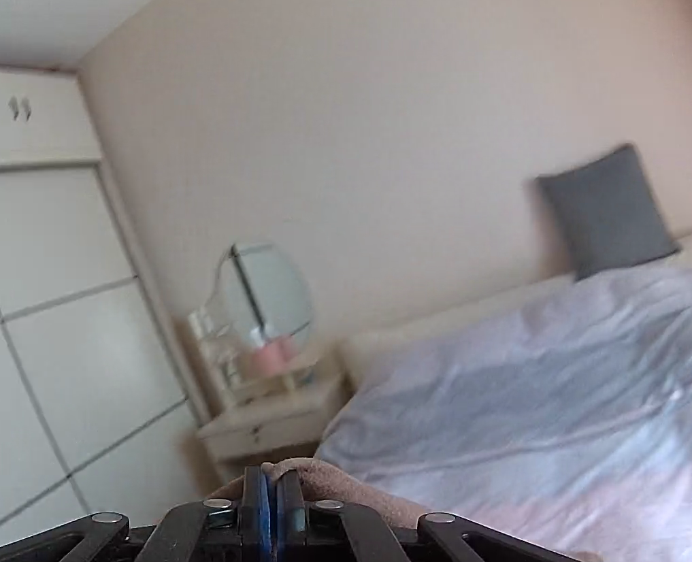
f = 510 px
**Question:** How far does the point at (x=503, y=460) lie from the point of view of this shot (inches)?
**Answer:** I'd estimate 41.5 inches.

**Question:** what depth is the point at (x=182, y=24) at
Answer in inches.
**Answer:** Around 78.3 inches.

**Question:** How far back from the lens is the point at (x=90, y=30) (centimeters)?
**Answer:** That's 200.2 centimeters.

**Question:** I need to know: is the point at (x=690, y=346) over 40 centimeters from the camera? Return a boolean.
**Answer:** True

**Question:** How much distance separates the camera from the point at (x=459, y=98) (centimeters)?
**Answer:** Its depth is about 172.8 centimeters.

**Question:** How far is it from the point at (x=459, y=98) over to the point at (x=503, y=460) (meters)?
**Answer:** About 1.246 meters.

